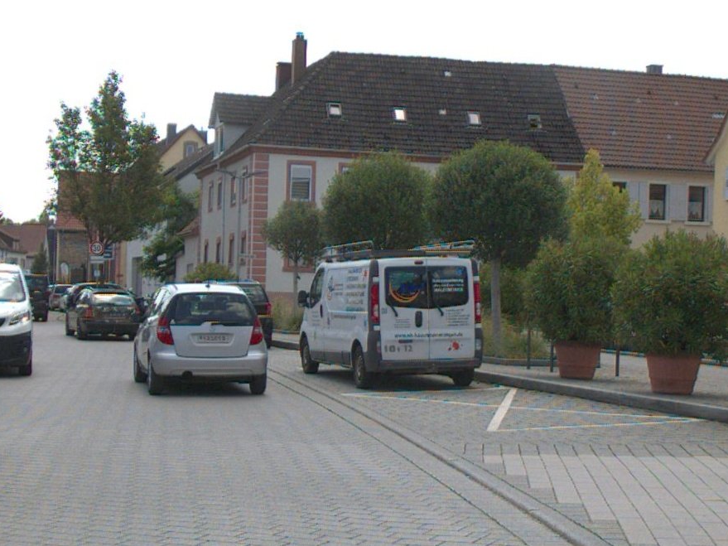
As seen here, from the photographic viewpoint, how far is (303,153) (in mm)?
56744

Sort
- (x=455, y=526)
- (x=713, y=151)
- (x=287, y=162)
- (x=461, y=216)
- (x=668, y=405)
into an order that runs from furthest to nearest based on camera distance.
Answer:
(x=287, y=162)
(x=713, y=151)
(x=461, y=216)
(x=668, y=405)
(x=455, y=526)

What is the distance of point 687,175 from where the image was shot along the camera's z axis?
60.4m

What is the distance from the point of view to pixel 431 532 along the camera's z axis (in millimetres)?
8948

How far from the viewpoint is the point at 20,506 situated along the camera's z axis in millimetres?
10074

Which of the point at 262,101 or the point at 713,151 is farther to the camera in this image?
the point at 262,101

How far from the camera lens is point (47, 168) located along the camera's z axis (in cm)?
5851

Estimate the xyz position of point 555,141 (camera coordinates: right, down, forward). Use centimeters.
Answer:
(852, -559, 5991)

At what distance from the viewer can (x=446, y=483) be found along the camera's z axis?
37.3ft

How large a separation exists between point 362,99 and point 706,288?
42.9 m

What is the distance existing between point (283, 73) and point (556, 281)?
49.3m

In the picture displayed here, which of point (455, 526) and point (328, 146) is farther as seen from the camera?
point (328, 146)

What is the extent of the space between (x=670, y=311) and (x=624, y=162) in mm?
42876

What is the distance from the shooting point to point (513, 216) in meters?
26.6

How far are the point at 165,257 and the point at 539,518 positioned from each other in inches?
2632

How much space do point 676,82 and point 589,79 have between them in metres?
4.74

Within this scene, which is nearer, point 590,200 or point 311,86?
point 590,200

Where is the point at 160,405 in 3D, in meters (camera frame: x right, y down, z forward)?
(-2.87, 1.78, 18.77)

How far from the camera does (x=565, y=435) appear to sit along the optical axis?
14.7 meters

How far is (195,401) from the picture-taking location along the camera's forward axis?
64.1ft

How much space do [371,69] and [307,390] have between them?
41.5 metres

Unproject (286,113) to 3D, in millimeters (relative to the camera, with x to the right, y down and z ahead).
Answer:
(-3363, -6575, 58343)

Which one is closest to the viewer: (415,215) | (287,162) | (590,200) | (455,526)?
(455,526)
